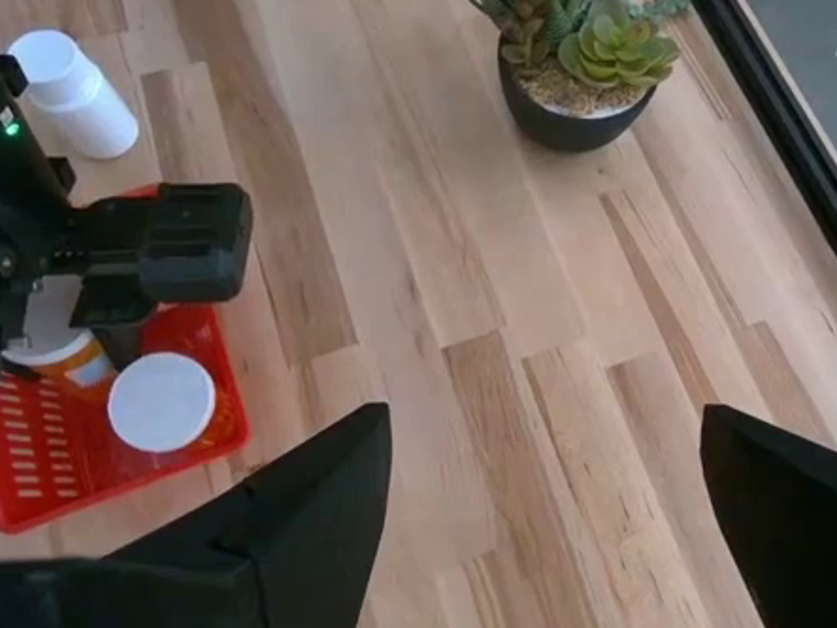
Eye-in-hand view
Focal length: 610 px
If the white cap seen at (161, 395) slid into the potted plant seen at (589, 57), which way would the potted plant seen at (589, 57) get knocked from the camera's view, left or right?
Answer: right
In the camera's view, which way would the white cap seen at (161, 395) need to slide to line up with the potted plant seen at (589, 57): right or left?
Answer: right
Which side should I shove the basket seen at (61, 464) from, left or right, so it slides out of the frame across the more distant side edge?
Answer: left
